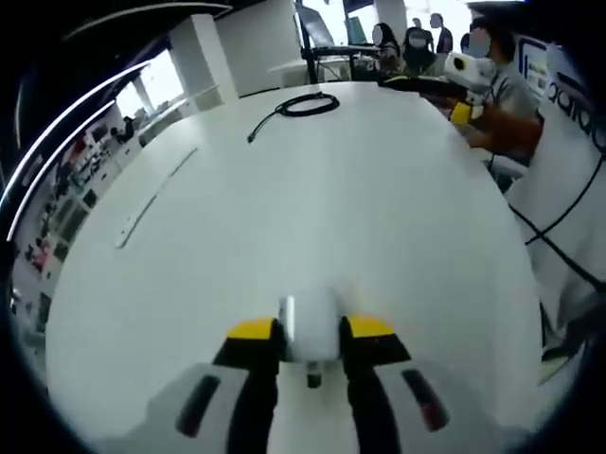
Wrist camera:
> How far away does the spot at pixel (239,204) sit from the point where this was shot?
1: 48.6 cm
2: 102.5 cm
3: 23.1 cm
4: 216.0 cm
3: 23.1 cm
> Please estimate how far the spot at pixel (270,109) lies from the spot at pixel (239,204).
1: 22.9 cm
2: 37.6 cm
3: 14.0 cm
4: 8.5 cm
2: 37.6 cm
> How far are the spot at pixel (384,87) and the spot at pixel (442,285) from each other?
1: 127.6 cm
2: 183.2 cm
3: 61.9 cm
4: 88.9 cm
3: 61.9 cm
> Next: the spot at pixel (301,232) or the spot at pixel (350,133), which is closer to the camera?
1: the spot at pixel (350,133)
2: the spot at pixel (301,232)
2: the spot at pixel (301,232)
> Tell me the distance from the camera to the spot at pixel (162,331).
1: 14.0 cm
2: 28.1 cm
1: 14.0 cm
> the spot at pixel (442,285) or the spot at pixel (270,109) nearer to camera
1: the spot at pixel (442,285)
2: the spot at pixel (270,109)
1: the spot at pixel (442,285)
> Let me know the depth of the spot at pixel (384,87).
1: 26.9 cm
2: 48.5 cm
2: 48.5 cm
